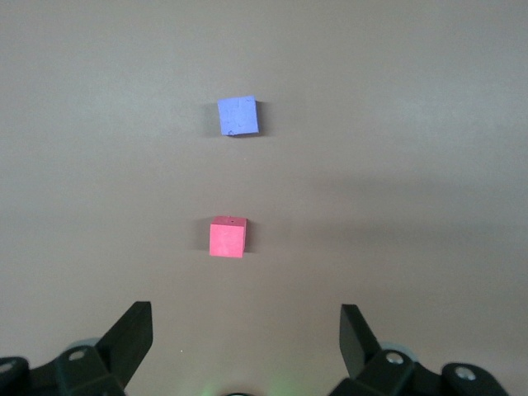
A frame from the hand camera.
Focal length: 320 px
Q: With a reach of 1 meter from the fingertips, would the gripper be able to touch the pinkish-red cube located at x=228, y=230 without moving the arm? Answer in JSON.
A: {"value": true}
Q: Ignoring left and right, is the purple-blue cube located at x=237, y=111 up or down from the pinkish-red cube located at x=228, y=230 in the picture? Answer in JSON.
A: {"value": "up"}
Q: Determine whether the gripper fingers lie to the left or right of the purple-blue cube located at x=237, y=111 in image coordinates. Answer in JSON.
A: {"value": "right"}
